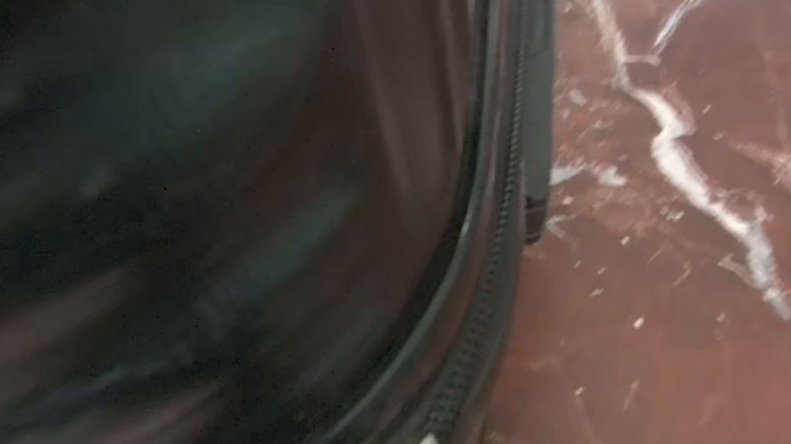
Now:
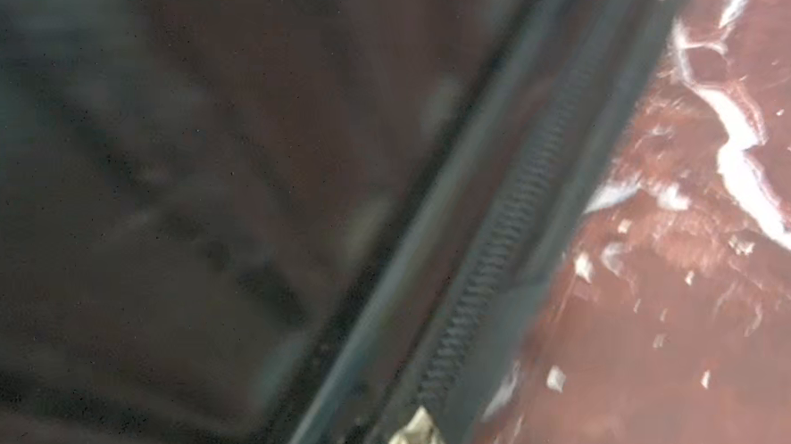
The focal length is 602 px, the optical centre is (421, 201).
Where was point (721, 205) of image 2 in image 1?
[654, 182]
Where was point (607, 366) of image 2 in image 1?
[549, 314]
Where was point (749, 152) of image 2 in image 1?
[679, 140]
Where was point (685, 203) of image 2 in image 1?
[622, 181]
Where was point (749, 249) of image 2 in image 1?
[678, 216]
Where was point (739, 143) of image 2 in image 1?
[670, 134]
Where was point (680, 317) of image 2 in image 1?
[616, 272]
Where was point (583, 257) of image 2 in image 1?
hidden
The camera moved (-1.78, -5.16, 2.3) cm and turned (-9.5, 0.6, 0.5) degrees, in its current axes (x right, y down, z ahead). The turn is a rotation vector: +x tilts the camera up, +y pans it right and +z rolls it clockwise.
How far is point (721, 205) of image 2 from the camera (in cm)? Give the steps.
In image 1: (654, 182)
Lens distortion: small
Corrected for the turn = (654, 182) rotated by (9.5, -0.6, -0.5) degrees = (651, 79)
Disparity in y = 79 - 205 = -126 px
Pixels from centre = 79 - 201 = -122 px
Depth = (focal length * move down - pixels from centre * move ahead) / disparity = (602 * (-5.16) - (-122) * 2.3) / (-126) = (-3106.32 - (-280.6)) / (-126) = -2825.72 / (-126) = 22.4 cm
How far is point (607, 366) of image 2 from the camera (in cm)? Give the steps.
In image 1: (549, 314)
Lens distortion: small, but non-square pixels can throw off triangulation
Estimated depth: about 20.6 cm
